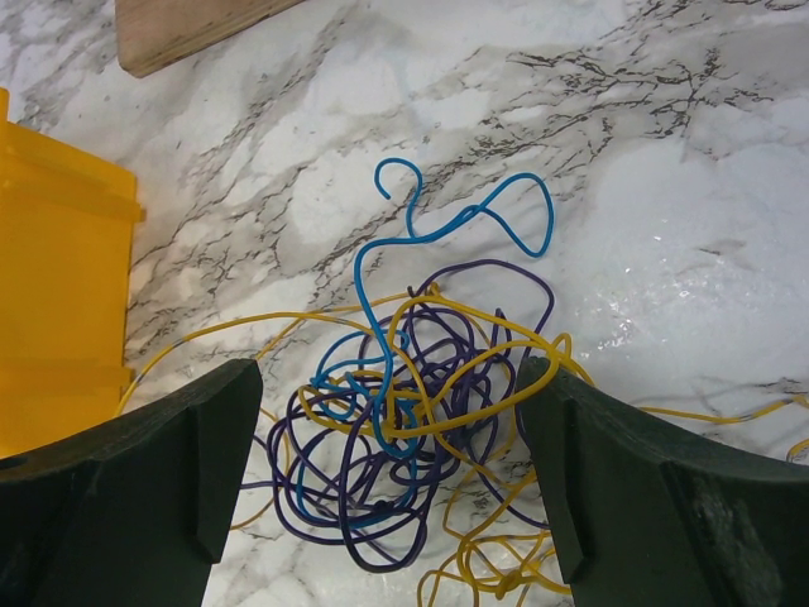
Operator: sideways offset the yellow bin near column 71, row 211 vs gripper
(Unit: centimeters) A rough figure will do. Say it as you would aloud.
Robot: Left by sixteen centimetres
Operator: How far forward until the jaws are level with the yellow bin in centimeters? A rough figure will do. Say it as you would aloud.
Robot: Eleven centimetres
